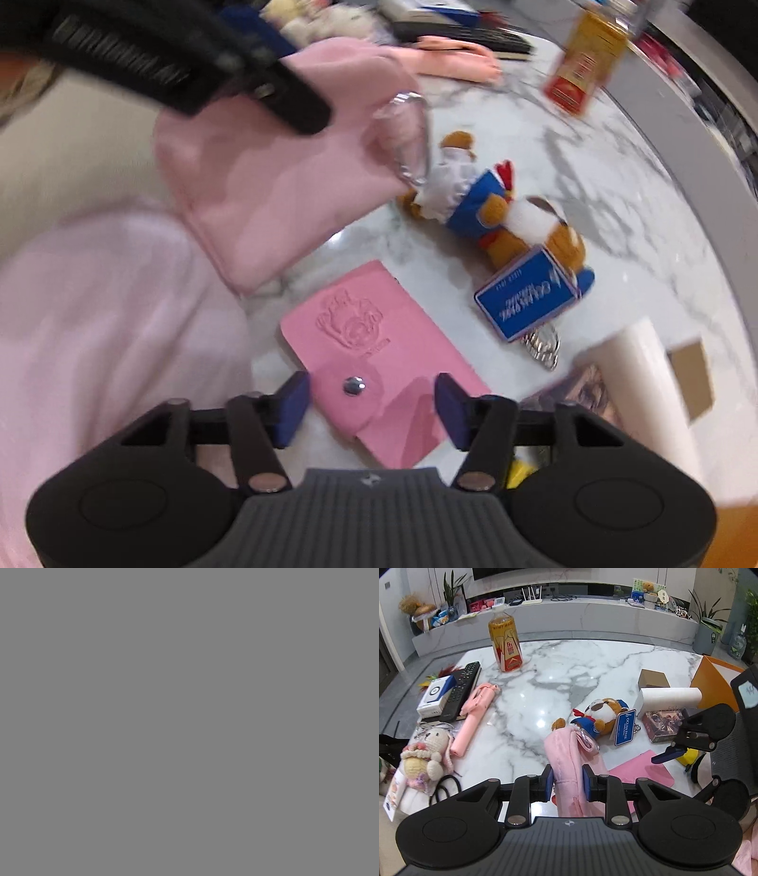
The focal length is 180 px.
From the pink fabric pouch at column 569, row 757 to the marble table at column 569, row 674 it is 29.3 cm.
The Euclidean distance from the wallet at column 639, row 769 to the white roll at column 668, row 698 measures 13.5 cm.
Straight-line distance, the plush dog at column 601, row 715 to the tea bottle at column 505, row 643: 27.2 cm.
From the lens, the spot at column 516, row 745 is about 27.5 cm away.
